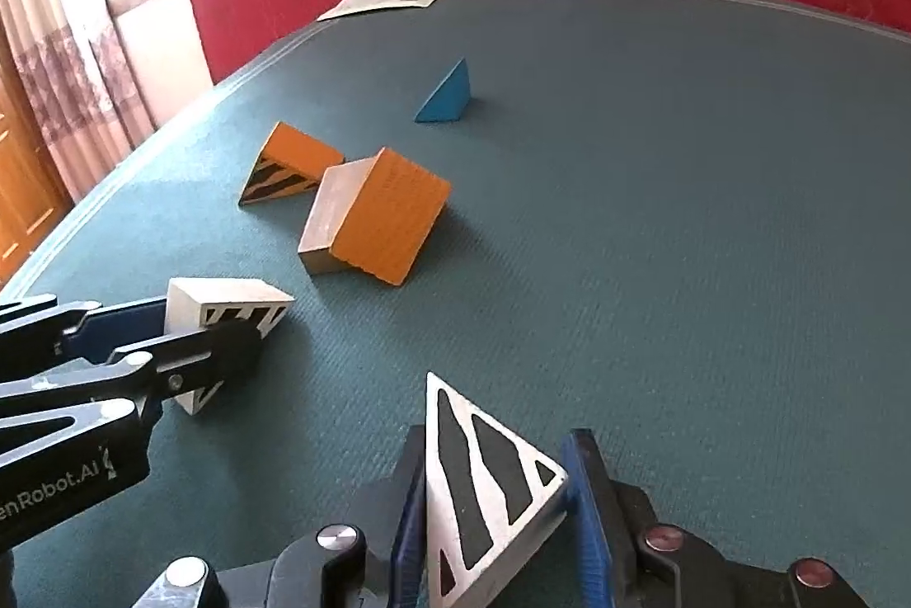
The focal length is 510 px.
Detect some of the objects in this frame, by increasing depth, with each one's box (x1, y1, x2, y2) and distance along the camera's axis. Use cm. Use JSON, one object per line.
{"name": "orange wooden block", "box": [298, 148, 451, 286], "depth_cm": 17.2}
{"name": "orange wooden block", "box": [239, 121, 345, 205], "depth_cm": 22.5}
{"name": "blue triangular block", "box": [415, 59, 471, 123], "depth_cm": 25.3}

